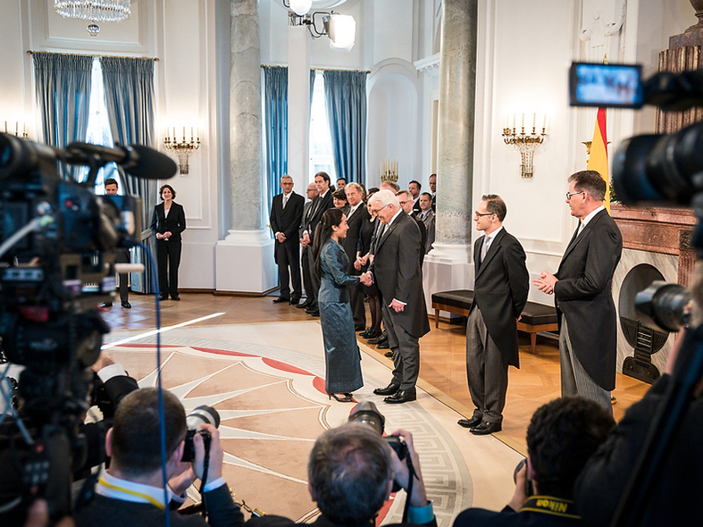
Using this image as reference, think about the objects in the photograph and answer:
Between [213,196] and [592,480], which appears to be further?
[213,196]

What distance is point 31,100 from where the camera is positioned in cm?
845

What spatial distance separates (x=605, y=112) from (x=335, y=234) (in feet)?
8.01

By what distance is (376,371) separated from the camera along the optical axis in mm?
5198

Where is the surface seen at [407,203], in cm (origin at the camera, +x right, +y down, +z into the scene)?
(47, -50, 549)

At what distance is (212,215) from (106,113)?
2.03 m

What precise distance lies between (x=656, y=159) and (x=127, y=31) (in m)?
8.81

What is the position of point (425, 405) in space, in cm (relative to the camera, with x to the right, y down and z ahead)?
(49, 94, 433)

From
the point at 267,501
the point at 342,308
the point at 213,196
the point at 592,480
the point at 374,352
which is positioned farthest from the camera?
the point at 213,196

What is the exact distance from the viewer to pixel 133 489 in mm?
1459

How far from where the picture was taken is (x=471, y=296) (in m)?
6.11

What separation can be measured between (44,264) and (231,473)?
2364mm

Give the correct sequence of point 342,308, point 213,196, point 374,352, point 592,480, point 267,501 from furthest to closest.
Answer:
point 213,196
point 374,352
point 342,308
point 267,501
point 592,480

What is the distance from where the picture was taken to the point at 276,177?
9.64 meters

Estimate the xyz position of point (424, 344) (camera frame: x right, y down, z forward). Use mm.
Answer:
(669, 740, 6008)

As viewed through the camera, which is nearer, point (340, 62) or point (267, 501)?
point (267, 501)

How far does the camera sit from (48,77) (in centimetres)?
842

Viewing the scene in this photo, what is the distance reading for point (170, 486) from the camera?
1818 millimetres

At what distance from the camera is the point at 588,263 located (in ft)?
10.9

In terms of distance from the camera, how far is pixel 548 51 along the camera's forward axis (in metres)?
6.00

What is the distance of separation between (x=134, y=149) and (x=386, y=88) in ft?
30.3

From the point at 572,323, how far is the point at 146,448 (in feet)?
8.25
